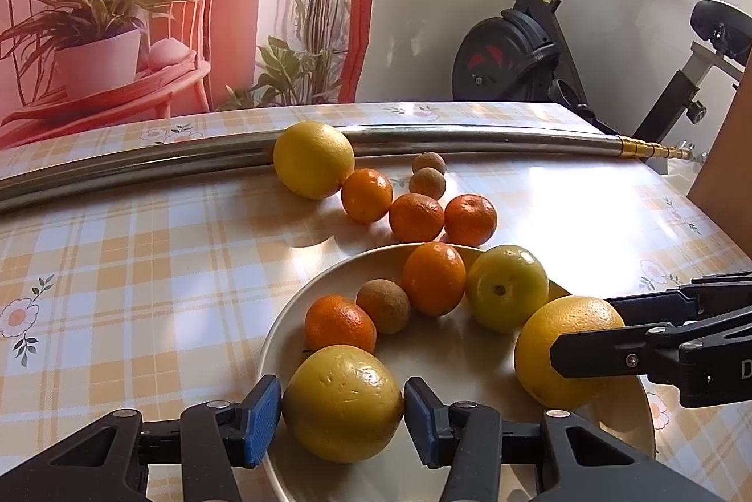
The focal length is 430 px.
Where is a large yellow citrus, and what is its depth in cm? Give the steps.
Location: (311, 157)
Opposite edges: (288, 189), (335, 128)
Apparent size = sqrt((335 - 288)**2 + (189 - 128)**2) = 77 px
Physical size ~ 5.4 cm
Distance from the camera = focal length * physical size / apparent size = 430 * 5.4 / 77 = 30.2 cm
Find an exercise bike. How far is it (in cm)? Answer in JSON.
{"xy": [514, 56], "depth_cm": 109.3}
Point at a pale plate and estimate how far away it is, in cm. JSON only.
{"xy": [463, 360], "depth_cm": 21.6}
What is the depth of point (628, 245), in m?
0.325
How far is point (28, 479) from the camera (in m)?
0.057
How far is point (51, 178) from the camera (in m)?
0.272
